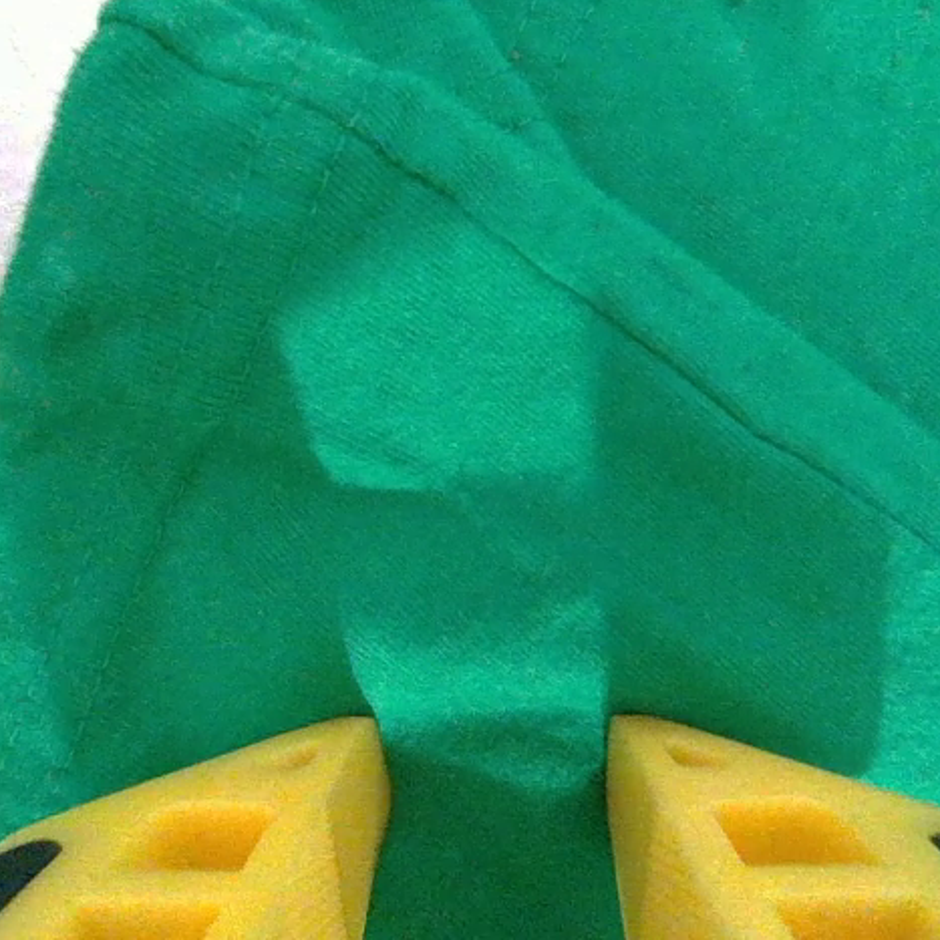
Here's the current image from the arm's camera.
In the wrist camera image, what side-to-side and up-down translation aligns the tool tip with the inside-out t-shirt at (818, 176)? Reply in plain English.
I'd say 3.6 cm right and 6.3 cm up.

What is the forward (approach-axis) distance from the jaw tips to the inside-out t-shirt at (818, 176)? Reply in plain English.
2.2 cm ahead.

